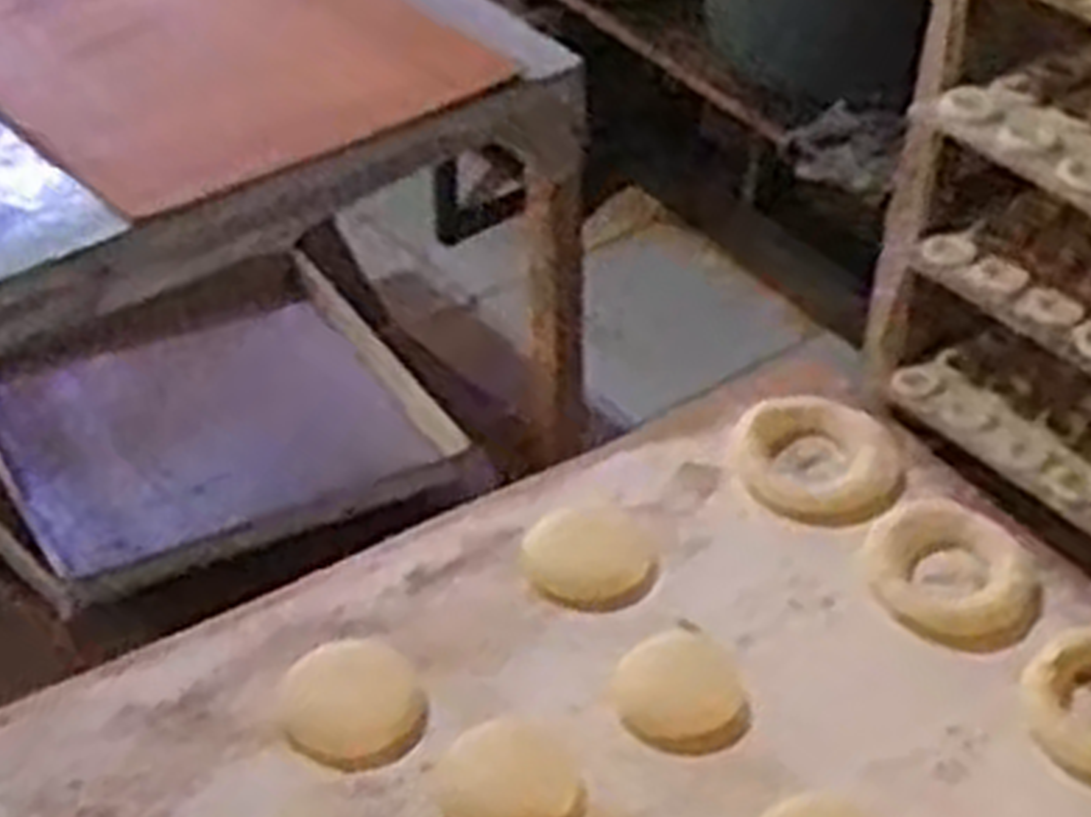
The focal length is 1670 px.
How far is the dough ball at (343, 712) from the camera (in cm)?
74.5
